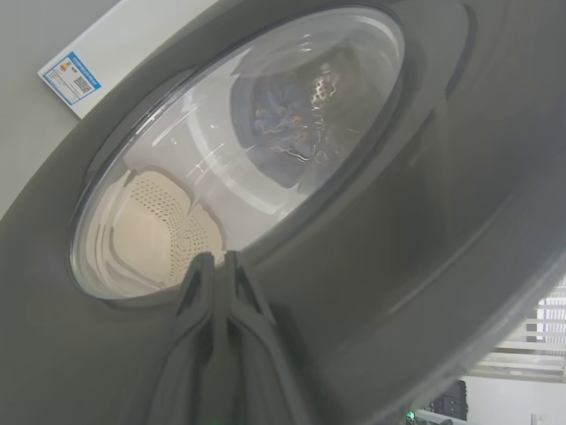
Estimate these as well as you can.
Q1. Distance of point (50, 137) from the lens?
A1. approximately 59.3cm

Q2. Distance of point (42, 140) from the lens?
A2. approximately 58.0cm

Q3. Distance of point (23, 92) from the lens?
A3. approximately 56.2cm

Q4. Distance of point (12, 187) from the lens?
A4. approximately 51.7cm

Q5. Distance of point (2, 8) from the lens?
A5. approximately 56.7cm

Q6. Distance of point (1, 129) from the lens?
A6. approximately 52.2cm

